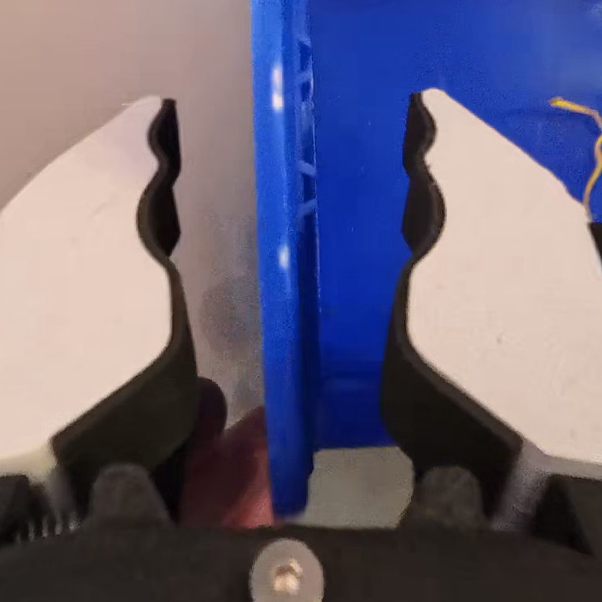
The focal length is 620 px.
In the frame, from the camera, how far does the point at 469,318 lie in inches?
3.09

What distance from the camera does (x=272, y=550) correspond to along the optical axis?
2.27 inches

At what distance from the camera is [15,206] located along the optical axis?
0.092 metres

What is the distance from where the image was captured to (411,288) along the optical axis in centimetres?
8.2

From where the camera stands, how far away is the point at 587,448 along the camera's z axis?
0.223 ft

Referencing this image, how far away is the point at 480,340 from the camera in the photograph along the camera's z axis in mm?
77

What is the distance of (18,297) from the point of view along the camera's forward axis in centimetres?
8.0

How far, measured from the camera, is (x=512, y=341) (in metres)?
0.077
